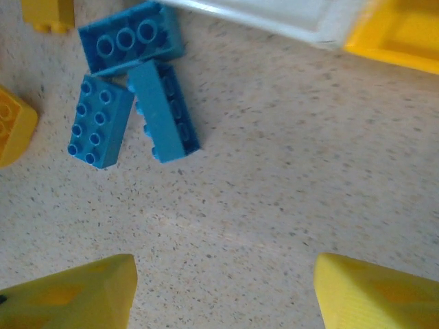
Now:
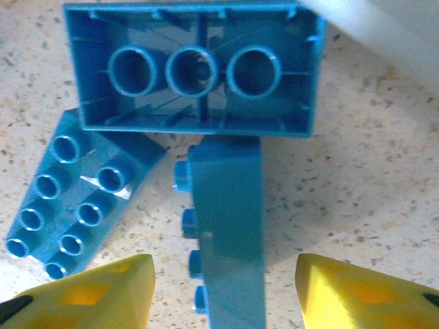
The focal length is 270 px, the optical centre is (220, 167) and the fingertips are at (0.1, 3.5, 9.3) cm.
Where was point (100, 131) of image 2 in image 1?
[98, 77]
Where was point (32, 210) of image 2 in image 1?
[77, 124]
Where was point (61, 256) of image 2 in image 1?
[91, 149]
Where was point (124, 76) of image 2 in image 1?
[103, 49]
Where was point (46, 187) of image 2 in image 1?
[81, 110]
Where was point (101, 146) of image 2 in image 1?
[100, 84]
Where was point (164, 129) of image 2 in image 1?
[119, 65]
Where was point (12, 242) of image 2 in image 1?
[70, 146]
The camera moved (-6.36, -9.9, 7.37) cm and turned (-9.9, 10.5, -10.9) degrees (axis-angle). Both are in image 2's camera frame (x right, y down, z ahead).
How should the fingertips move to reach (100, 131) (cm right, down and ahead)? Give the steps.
Match in image 1: (98, 77)
Lens distortion: small
Without the rotation = (98, 77) rotated by (9.9, -10.5, 10.9) degrees = (47, -24)
Shift in y = -24 - 131 = -155 px
Pixels from centre = -24 - 167 = -191 px
Depth = (focal length * move down - pixels from centre * move ahead) / shift = (270 * (-9.9) - (-191) * 7.37) / (-155) = (-2673 - (-1407.67)) / (-155) = -1265.33 / (-155) = 8.2 cm
Right of the camera = (x - centre x) * depth / focal length = (100 - 220) * 8.2 / 270 = -3.6 cm
Down from the camera = (y - centre y) * depth / focal length = (131 - 167) * 8.2 / 270 = -1.1 cm
From the fingertips = (right, down, depth) - fingertips = (-3.6, -1.1, 8.2) - (0.1, 3.5, 9.3) = (-3.7, -4.6, -1.1) cm
Would closing now pinch that exact spot? no
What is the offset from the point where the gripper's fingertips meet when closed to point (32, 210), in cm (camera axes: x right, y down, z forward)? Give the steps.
Match in image 1: (77, 124)
Lens distortion: small
Without the rotation = (77, 124) rotated by (9.9, -10.5, 10.9) degrees = (13, 28)
Shift in y = 28 - 210 = -182 px
Pixels from centre = 28 - 167 = -139 px
Depth = (focal length * move down - pixels from centre * move ahead) / shift = (270 * (-9.9) - (-139) * 7.37) / (-182) = (-2673 - (-1024.43)) / (-182) = -1648.57 / (-182) = 9.1 cm
Right of the camera = (x - centre x) * depth / focal length = (32 - 220) * 9.1 / 270 = -6.3 cm
Down from the camera = (y - centre y) * depth / focal length = (210 - 167) * 9.1 / 270 = 1.4 cm
From the fingertips = (right, down, depth) - fingertips = (-6.3, 1.4, 9.1) - (0.1, 3.5, 9.3) = (-6.4, -2.1, -0.2) cm
Would closing now pinch that exact spot? no
